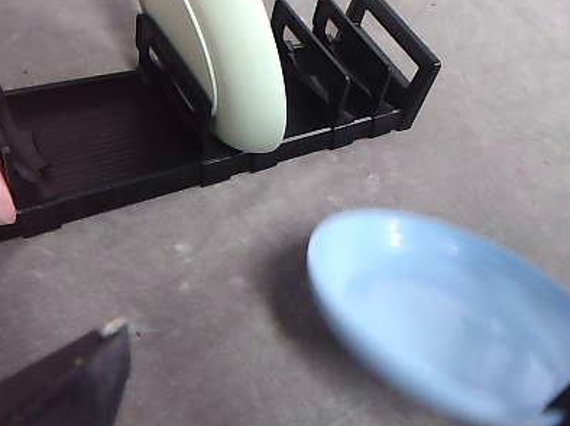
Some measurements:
**Distance of the round pale-green plate at pixel (207, 3) from the lens, in inches?**
about 14.6 inches

**20 inches forward along the gripper axis — would that still leave it short of the long black plastic dish rack at pixel (181, 142)? Answer yes or no.**
no

**sideways + vertical offset from gripper axis to the round pale-green plate at pixel (207, 3)
(in inches)**
left 3.8 inches, up 1.3 inches

**gripper has to go right for the long black plastic dish rack at pixel (181, 142)? Answer yes or no.**
no

